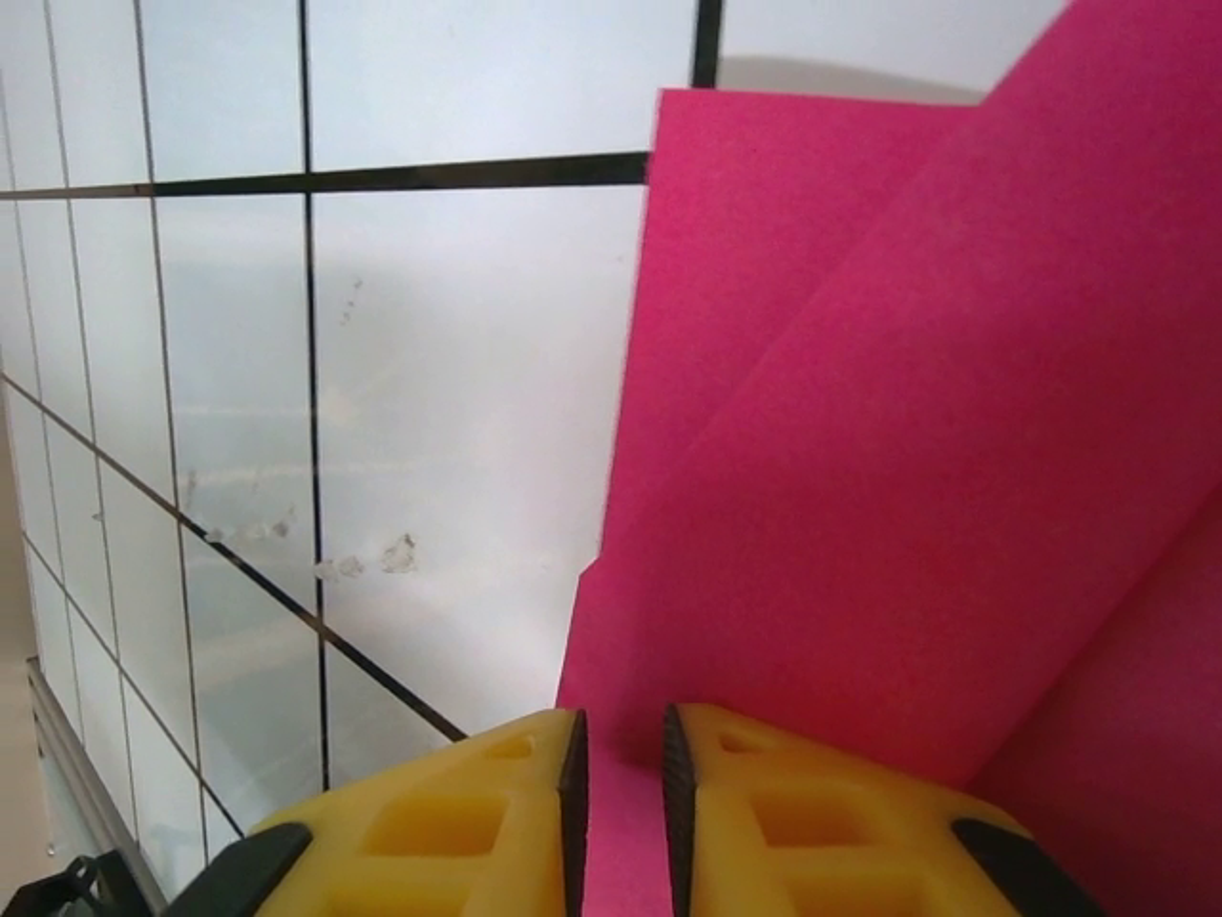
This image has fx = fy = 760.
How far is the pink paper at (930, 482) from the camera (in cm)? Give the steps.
Actual size ≈ 3.6 cm
Endpoints: (772, 348), (1098, 625)
Size in pixels = √((1098 − 772)² + (625 − 348)²) = 428 px
Depth = focal length × actual size / size in pixels = 760 × 3.6 / 428 = 6.4 cm
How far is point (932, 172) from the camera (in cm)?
6.2
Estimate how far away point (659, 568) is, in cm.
8.9
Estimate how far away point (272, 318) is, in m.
0.174
